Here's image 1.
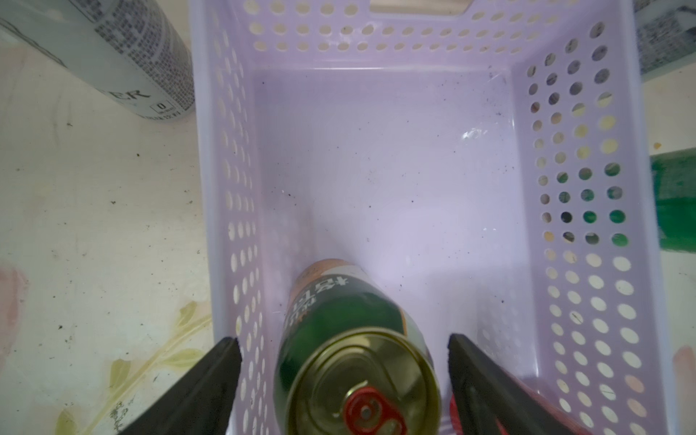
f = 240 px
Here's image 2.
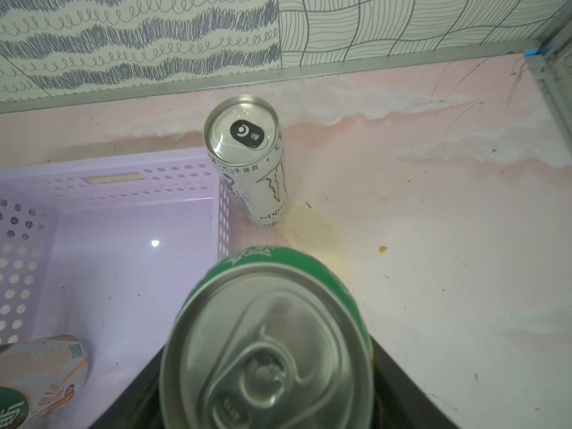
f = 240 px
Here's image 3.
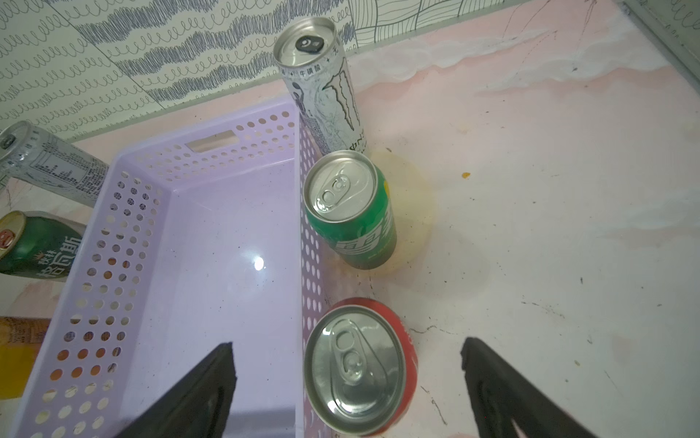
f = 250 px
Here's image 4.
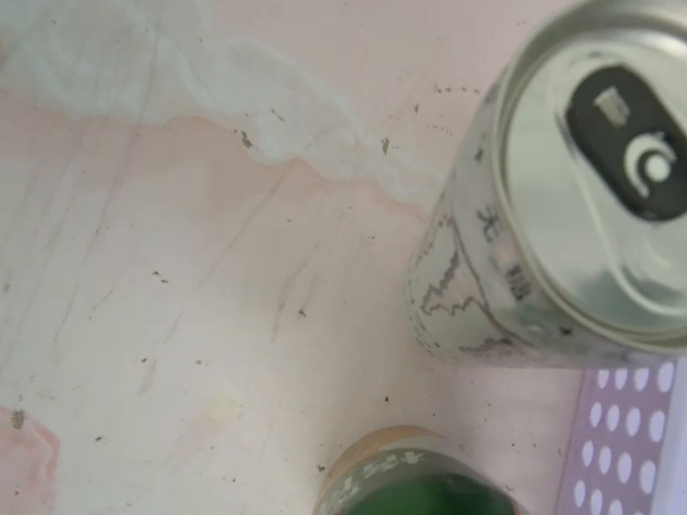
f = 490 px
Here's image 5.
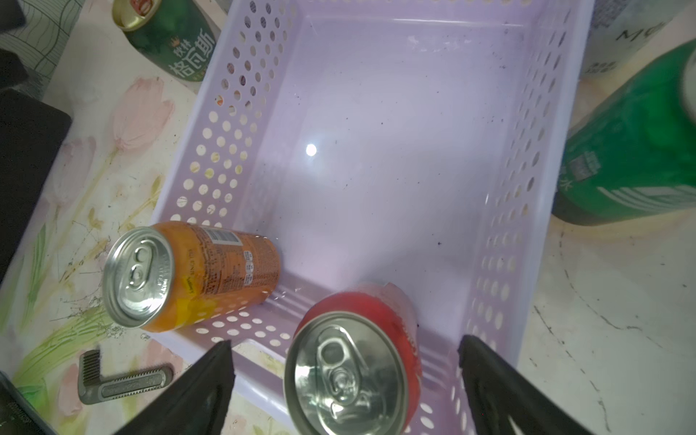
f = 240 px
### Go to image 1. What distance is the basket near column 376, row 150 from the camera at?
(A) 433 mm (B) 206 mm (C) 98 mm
B

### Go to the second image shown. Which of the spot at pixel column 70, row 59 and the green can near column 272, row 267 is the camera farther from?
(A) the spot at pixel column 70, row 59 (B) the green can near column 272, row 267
A

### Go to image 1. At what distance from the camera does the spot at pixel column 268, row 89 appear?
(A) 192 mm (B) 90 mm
A

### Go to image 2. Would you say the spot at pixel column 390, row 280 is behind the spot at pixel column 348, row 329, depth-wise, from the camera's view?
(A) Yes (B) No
A

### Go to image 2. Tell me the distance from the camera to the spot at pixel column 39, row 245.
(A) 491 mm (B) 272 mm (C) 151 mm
B

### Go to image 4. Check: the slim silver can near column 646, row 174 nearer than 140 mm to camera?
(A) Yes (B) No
A

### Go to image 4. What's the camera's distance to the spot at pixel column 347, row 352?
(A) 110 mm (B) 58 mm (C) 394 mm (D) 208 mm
D

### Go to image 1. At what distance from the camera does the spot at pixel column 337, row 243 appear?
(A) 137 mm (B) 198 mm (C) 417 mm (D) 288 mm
B

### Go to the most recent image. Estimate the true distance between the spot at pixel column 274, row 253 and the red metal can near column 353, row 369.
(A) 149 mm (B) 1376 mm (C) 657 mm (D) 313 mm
A

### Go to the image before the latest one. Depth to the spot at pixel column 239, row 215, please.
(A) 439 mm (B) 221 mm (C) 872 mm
B

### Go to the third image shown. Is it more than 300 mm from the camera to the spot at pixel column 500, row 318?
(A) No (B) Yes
A

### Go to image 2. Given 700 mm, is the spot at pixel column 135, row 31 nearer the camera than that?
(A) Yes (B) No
A

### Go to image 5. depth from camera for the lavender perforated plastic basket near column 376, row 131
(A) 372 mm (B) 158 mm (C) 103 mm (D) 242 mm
D

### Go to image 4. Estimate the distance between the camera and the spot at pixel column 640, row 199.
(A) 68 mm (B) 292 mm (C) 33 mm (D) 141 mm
A

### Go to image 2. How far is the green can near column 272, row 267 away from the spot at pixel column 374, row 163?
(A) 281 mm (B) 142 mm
A

